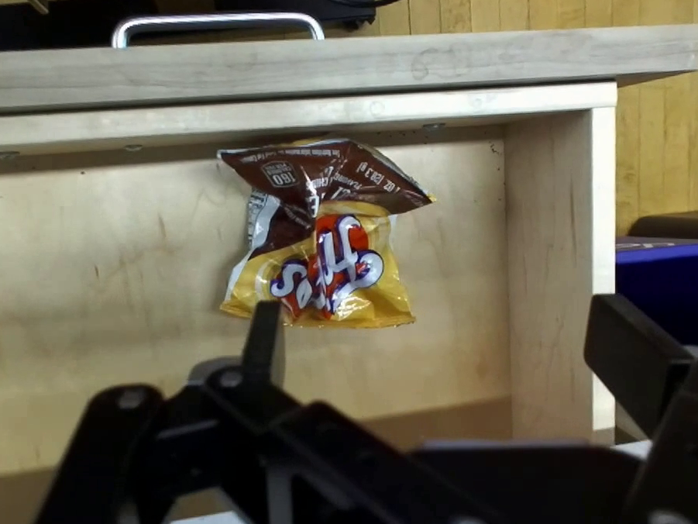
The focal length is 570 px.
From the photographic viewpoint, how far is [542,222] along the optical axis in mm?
324

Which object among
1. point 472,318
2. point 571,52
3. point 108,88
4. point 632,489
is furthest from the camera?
point 472,318

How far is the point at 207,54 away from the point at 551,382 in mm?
254

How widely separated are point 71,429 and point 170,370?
68mm

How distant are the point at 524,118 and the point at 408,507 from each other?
0.28 m

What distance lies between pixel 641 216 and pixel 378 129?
3.147 feet

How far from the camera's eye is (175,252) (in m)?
0.34

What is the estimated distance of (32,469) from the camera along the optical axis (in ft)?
1.10

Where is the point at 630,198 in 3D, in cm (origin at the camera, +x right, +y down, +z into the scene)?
(53.1, -12.1, 109.5)

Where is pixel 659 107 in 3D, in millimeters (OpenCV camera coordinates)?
(576, -288, 1078)

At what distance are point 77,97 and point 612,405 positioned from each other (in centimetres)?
29.4

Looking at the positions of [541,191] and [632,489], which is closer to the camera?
[632,489]

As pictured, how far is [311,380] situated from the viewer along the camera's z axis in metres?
0.36

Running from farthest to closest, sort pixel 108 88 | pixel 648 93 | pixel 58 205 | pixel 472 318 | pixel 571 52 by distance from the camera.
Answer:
pixel 648 93 > pixel 472 318 > pixel 58 205 > pixel 571 52 > pixel 108 88

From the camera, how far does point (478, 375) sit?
15.08 inches

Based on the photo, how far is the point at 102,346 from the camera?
1.102 ft

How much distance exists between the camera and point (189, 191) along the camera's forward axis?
0.33 meters

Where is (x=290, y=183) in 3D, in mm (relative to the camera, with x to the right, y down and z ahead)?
(-31, -42, 300)

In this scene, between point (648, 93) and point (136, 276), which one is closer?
point (136, 276)

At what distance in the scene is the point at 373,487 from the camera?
0.08 metres

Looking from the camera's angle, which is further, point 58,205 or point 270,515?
point 58,205

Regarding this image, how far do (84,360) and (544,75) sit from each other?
29.5cm

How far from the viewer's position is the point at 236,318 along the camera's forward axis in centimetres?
35.0
